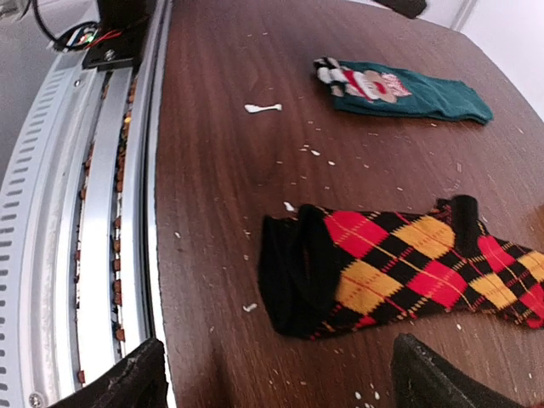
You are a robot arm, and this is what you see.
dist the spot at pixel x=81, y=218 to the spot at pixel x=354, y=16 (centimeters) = 51
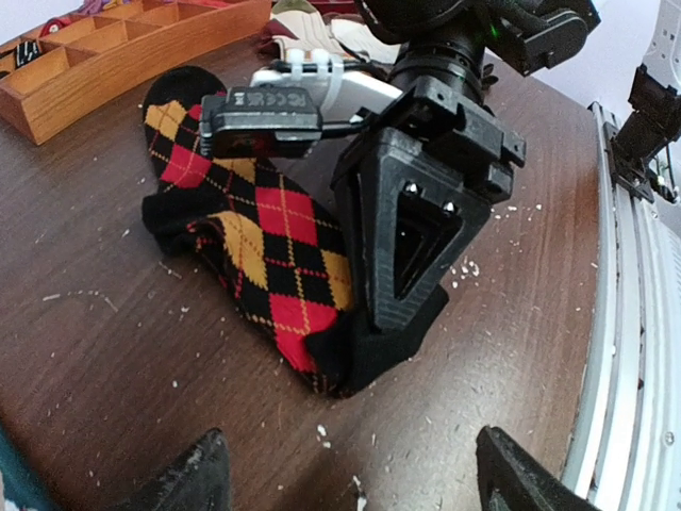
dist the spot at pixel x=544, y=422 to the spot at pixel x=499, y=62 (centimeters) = 57
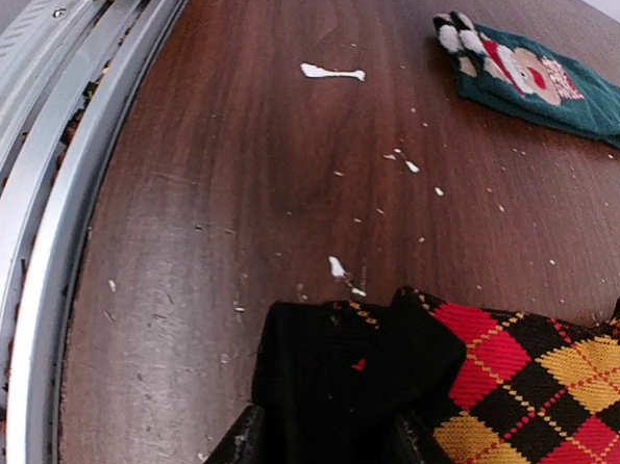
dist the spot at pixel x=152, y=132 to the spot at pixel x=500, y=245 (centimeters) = 15
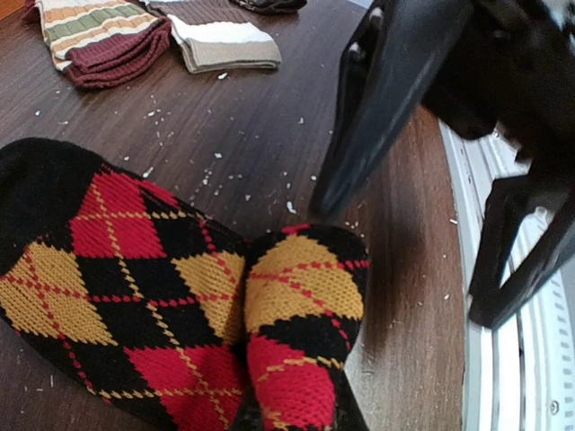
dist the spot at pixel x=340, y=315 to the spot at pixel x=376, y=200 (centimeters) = 10
